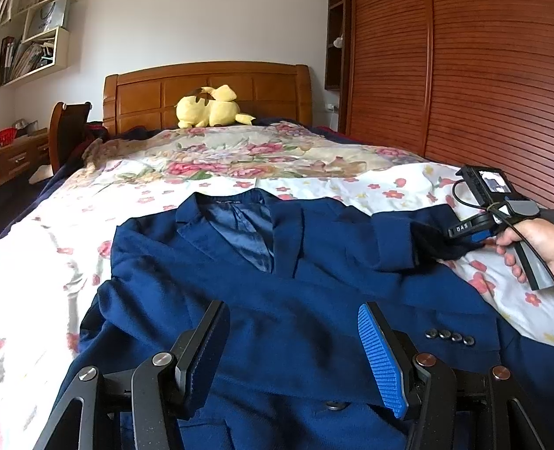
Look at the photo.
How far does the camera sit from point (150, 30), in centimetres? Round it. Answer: 145cm.
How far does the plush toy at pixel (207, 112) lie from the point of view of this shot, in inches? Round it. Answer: 61in from the camera.
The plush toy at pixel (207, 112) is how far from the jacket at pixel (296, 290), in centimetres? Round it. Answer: Estimated: 153cm.
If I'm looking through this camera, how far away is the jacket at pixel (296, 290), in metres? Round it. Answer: The depth is 0.31m.
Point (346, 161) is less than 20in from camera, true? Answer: No.
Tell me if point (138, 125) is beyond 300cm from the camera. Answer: No.
